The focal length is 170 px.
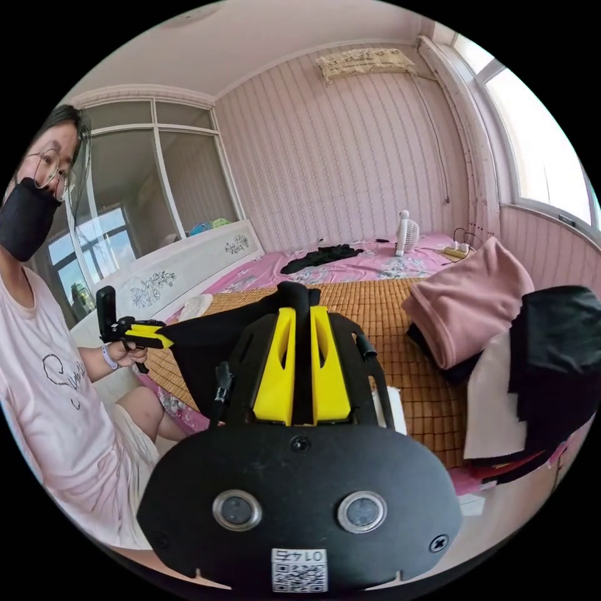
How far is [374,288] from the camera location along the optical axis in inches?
34.57

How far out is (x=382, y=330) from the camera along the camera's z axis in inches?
23.53

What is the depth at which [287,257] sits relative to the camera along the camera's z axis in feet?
6.298

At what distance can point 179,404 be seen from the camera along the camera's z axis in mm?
542

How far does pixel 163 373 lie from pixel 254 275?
47.21 inches

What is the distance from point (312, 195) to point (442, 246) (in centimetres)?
148.9

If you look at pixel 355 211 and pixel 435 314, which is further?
pixel 355 211

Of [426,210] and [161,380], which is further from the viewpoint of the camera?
[426,210]

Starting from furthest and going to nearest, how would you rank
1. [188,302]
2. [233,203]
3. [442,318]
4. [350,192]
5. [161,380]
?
1. [233,203]
2. [350,192]
3. [188,302]
4. [161,380]
5. [442,318]

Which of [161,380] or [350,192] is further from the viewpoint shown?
[350,192]

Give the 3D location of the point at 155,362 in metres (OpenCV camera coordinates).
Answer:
(-0.874, 0.336, 0.805)

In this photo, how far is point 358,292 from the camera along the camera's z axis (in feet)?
2.885

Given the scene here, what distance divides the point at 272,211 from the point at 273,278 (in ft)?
3.931

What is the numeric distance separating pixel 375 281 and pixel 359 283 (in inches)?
3.74

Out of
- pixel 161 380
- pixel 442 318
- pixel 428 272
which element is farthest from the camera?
pixel 428 272

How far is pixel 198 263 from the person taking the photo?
157.5 cm

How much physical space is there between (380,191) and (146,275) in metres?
2.418

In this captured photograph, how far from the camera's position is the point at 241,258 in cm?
207.6

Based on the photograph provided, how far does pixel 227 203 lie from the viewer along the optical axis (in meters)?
2.037

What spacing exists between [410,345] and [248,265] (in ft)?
6.473

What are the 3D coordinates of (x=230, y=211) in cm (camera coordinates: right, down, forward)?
(-97.3, -129.3, 209.4)

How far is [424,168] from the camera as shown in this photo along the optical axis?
1.202 m

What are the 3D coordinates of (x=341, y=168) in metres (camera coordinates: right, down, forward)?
(0.435, -1.493, 1.546)
